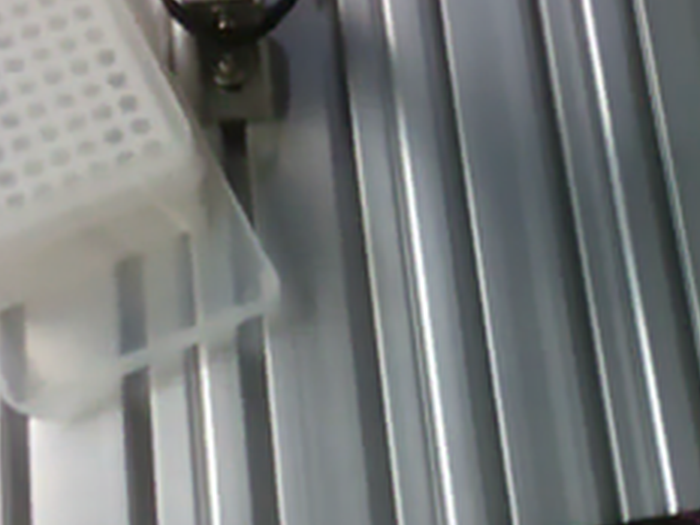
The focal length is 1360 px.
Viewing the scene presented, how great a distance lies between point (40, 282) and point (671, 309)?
0.223 metres

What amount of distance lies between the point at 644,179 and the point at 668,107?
0.033m

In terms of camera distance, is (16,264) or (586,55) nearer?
(16,264)

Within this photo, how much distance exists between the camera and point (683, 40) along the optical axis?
532 millimetres

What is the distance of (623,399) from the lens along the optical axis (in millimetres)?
484

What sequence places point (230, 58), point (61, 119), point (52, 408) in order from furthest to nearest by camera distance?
point (230, 58) > point (52, 408) > point (61, 119)

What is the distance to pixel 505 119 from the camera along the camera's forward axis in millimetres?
518

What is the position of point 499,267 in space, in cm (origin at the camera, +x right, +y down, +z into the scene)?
(5.5, 0.2, 49.9)

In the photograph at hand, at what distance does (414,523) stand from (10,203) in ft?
0.552

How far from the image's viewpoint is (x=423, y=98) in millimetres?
520

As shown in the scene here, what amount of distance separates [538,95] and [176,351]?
168mm

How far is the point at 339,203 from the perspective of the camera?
505 millimetres

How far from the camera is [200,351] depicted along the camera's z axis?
1.593ft

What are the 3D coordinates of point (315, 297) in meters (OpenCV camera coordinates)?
(-0.012, 0.012, 0.493)

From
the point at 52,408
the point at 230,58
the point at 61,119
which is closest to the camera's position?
the point at 61,119

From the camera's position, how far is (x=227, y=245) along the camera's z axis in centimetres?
49.6

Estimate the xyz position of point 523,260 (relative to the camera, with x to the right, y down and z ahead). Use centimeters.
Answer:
(6.4, -0.1, 50.0)

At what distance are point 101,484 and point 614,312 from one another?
19.0cm

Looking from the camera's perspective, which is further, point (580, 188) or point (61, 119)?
point (580, 188)

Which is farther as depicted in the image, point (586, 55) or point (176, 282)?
point (586, 55)

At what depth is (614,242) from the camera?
0.503 meters

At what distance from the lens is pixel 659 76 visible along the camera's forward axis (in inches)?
20.73

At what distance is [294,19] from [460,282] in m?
0.121
